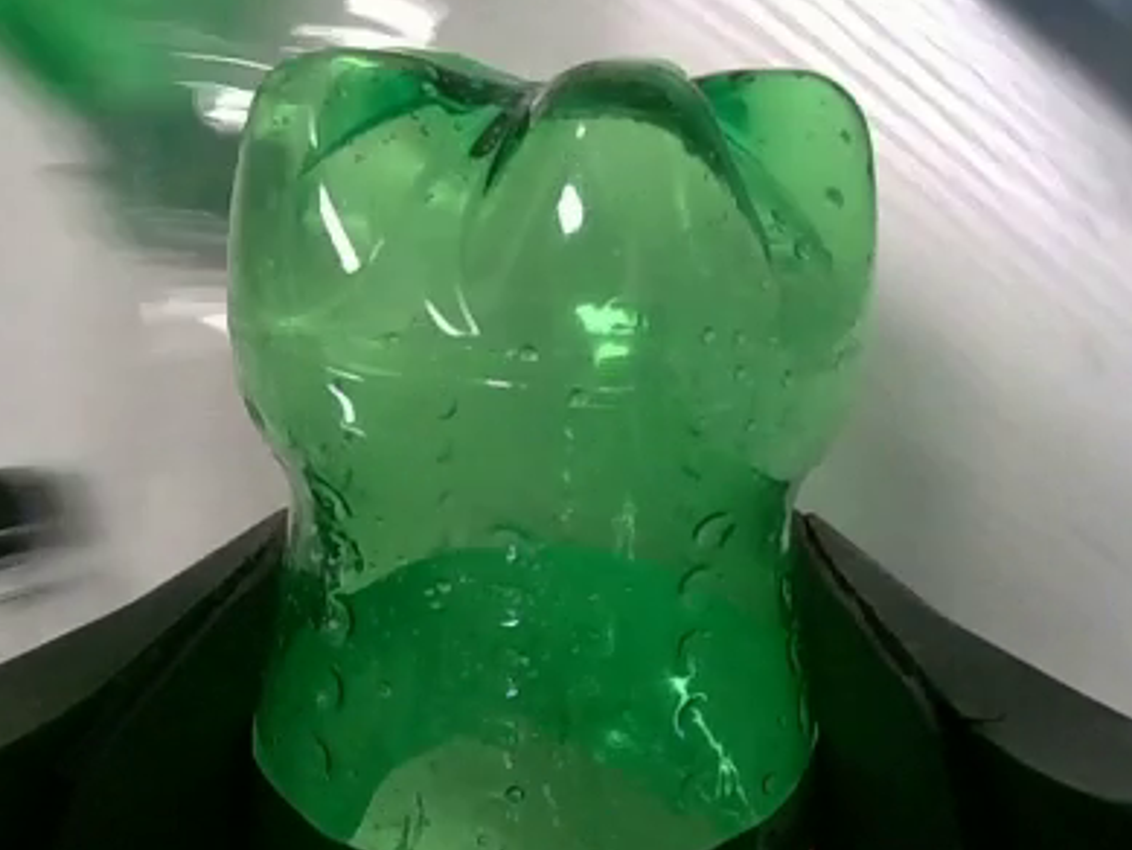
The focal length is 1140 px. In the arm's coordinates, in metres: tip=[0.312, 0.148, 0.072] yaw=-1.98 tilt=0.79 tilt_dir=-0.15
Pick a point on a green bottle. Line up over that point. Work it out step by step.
Green bottle: at (545, 574)
Where the gripper would land: (552, 540)
Gap right in the picture ~ 0.014 m
Gap up in the picture ~ 0.010 m (measured in the arm's xy plane; from this camera angle, the point appears below the landing spot)
Picture right, in the arm's axes = (cos(yaw), sin(yaw)) = (cos(-1.98), sin(-1.98)) = (-0.398, -0.917)
Picture up, in the arm's axes = (-sin(yaw), cos(yaw)) = (0.917, -0.398)
Move = gap right * picture right + gap up * picture up = 0.014 * (-0.398, -0.917) + 0.010 * (0.917, -0.398) = (0.004, -0.017) m
Target = tip + move = (0.312, 0.148) + (0.004, -0.017) = (0.316, 0.131) m
Distance to move = sqrt(0.004**2 + (-0.017)**2) = 0.017 m
Lined up to begin with (within 0.02 m)? 0.017 < 0.02, so yes
